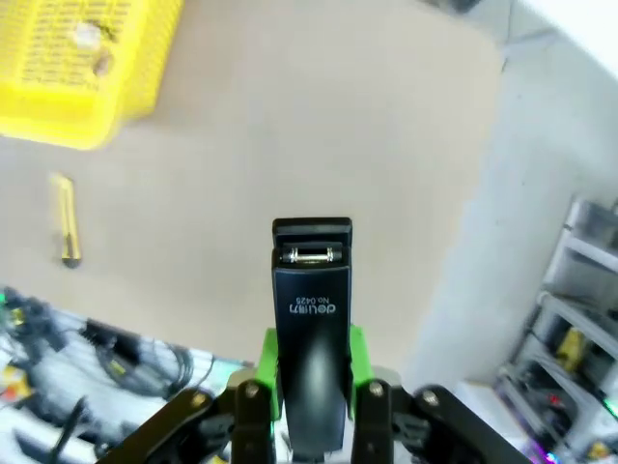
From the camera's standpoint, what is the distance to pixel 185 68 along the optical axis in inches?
16.29

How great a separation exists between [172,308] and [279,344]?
474 mm

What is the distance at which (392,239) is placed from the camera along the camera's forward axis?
49.0 cm

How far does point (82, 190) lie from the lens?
476mm

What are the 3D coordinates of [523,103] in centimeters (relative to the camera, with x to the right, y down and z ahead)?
(83.4, -51.7, 105.3)

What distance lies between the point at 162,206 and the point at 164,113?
0.440ft

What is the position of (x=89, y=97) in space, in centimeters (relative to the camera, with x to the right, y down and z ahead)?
(-28.2, -19.6, 38.7)

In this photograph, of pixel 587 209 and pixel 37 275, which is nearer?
pixel 37 275

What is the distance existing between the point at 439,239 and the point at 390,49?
0.274 meters

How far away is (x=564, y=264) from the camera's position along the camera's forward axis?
1.212 m

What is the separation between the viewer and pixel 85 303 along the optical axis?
54.8cm

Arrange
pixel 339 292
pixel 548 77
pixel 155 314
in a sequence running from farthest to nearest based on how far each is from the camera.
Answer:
pixel 548 77 → pixel 155 314 → pixel 339 292

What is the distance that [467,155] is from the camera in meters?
0.445

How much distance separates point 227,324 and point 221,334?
2.5 cm

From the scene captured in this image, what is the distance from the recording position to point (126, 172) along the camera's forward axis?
47.0 centimetres

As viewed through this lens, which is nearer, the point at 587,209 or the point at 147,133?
the point at 147,133

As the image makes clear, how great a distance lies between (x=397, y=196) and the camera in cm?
47.0

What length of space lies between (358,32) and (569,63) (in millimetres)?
1278

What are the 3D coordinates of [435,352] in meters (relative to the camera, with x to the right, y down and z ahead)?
(0.574, 0.463, 1.373)

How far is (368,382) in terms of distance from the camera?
105 mm

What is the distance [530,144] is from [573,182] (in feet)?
0.924

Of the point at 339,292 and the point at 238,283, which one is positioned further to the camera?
the point at 238,283

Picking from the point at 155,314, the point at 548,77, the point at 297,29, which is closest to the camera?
the point at 297,29
